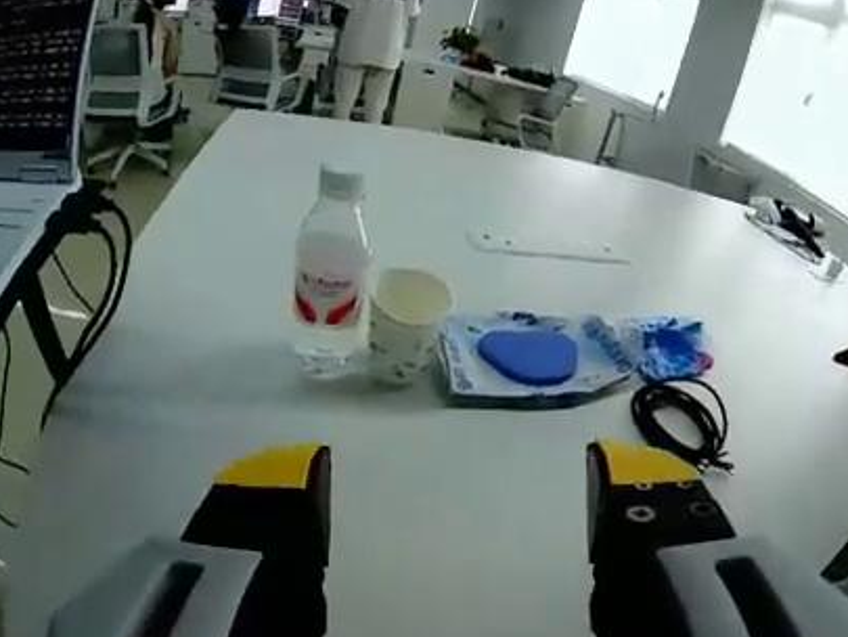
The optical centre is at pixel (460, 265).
Give me the signed offset of the paper cup from the camera along each of the axes x forward, y left, z up, in m.
(0.374, 0.041, -0.040)
In the camera's frame, with x forward, y left, z up, what is the (x, y, z) position of the blue disc in m?
(0.419, -0.065, -0.100)
